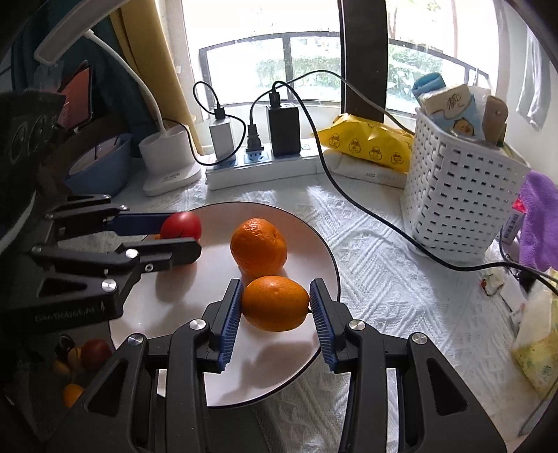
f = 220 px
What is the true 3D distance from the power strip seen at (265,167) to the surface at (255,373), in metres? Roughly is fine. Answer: The distance from the power strip seen at (265,167) to the surface at (255,373) is 0.23m.
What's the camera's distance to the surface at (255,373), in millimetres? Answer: Measured from the camera, the surface at (255,373) is 107mm away.
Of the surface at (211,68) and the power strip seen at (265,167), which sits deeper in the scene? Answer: When the surface at (211,68) and the power strip seen at (265,167) are compared by camera distance, the farther is the surface at (211,68).
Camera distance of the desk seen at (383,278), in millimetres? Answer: The desk seen at (383,278) has a depth from the camera of 158mm.
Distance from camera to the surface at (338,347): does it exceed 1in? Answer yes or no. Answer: yes
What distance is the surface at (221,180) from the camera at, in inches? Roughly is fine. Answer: The surface at (221,180) lies at roughly 11in from the camera.
